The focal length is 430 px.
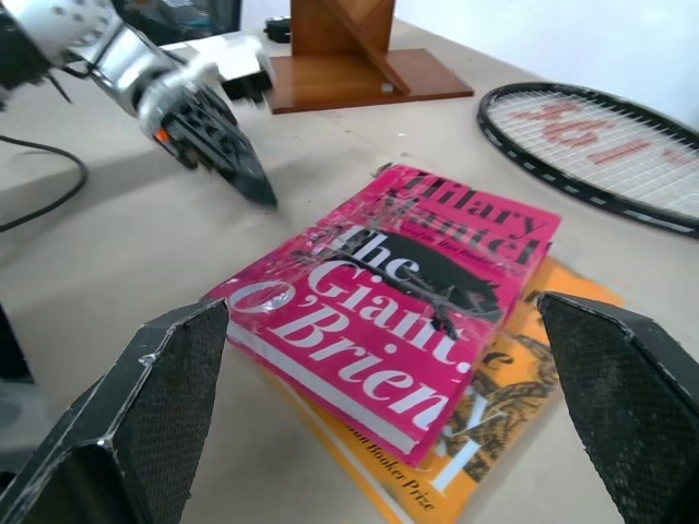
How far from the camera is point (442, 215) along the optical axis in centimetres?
31.9

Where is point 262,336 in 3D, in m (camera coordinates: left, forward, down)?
(0.045, 0.239, 0.042)

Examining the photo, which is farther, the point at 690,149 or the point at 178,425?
the point at 690,149

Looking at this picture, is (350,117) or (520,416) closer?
(520,416)

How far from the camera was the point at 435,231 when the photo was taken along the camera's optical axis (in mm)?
303

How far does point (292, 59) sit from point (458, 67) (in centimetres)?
26.1

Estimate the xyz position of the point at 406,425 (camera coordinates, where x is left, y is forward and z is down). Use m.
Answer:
(-0.030, 0.201, 0.077)

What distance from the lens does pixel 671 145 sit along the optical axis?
0.521 meters

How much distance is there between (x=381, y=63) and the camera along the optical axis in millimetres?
545

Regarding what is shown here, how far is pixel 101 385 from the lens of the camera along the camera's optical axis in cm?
6.4

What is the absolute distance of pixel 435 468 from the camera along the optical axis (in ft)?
0.686

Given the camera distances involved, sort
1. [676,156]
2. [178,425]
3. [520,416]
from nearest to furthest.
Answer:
[178,425] → [520,416] → [676,156]

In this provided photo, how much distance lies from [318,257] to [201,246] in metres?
0.107

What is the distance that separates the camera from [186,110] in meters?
0.324

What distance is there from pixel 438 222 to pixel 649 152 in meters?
0.362

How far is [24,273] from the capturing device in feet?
1.021

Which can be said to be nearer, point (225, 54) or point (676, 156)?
point (225, 54)

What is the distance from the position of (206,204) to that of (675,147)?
1.803 ft

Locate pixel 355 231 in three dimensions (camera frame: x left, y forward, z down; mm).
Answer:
(-8, 305, -21)

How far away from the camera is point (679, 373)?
0.206 ft

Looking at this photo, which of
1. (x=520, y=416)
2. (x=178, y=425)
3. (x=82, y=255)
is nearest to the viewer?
(x=178, y=425)

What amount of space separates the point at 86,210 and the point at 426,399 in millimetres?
322

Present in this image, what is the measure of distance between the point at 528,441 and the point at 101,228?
1.125ft
